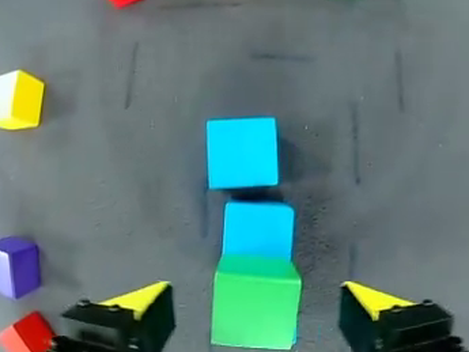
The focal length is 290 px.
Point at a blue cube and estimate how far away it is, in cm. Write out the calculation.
Pixel: (241, 146)
Opposite edges: (207, 155), (276, 151)
Apparent size = √((276 - 207)² + (155 - 151)²) = 69 px
Physical size ≈ 2.9 cm
Depth = focal length × physical size / apparent size = 290 × 2.9 / 69 = 12.2 cm
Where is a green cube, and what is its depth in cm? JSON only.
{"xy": [256, 290], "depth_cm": 9.2}
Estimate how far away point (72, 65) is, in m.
0.143
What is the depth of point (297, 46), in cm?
15.1
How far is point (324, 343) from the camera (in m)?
0.153
